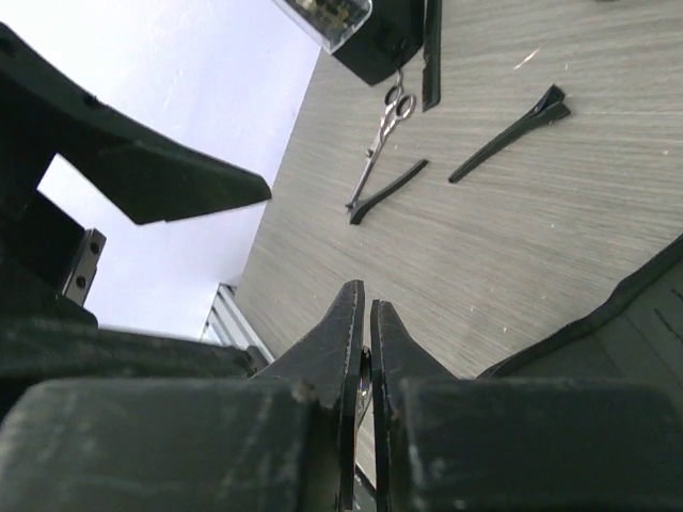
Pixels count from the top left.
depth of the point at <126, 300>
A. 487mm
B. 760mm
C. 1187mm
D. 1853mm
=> B
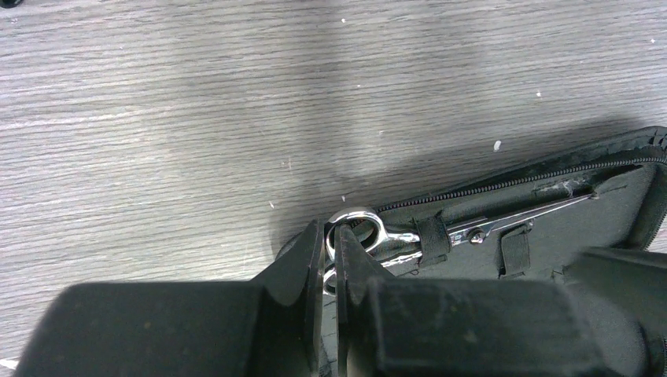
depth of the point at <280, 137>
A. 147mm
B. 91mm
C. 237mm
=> A
